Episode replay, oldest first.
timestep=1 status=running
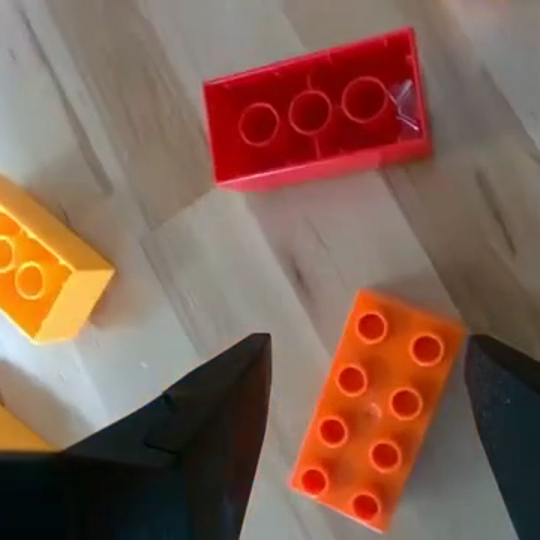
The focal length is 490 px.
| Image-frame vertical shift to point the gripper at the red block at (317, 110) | up |
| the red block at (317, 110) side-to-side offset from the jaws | left: 1.5 cm |
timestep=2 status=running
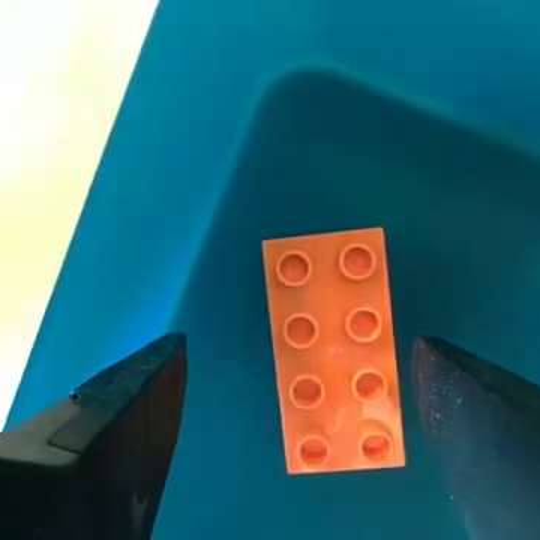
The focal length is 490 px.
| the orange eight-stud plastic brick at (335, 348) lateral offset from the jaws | right: 0.7 cm |
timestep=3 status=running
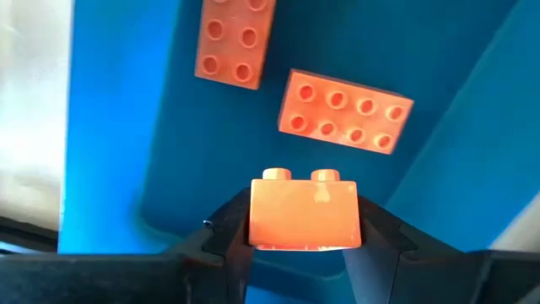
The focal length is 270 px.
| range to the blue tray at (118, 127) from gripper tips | 9.9 cm |
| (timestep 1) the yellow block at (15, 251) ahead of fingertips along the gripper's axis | 6.3 cm |
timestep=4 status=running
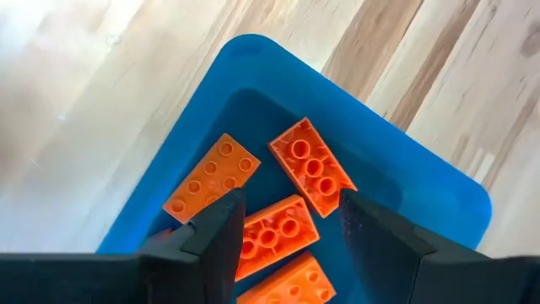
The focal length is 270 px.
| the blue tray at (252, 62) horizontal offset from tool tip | left: 2.2 cm |
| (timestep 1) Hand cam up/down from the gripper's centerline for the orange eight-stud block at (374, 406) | down |
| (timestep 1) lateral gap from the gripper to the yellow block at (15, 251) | left: 12.1 cm |
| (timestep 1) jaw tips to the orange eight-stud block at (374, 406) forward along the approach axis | 1.8 cm |
